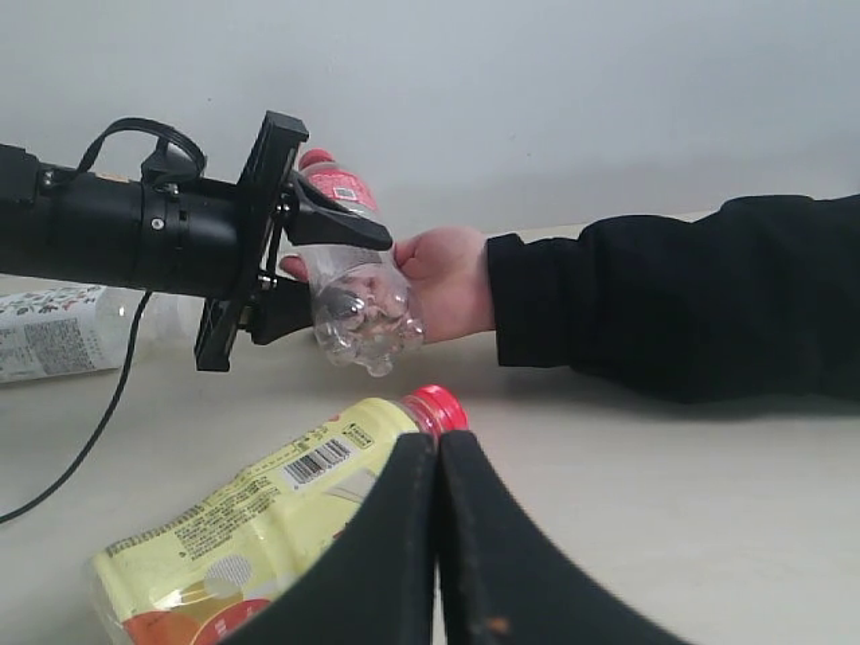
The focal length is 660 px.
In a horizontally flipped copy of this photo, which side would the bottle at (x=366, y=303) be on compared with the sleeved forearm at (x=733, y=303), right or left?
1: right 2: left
1: right

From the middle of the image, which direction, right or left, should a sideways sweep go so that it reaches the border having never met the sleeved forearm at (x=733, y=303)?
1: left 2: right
1: left

